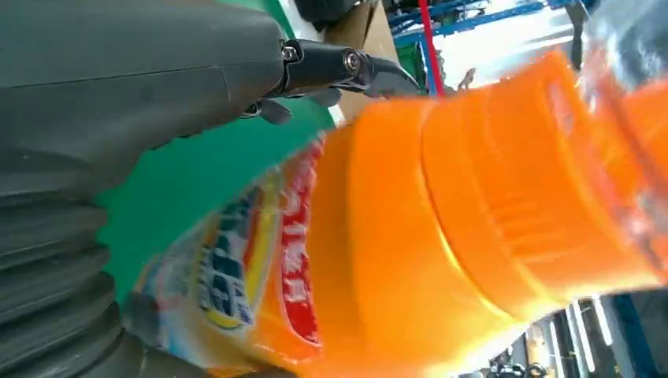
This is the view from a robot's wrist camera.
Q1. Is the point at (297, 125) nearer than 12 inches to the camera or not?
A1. No

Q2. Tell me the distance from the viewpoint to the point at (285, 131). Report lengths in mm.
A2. Roughly 626 millimetres from the viewpoint.

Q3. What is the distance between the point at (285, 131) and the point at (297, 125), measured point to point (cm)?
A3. Looks like 5.1 centimetres.

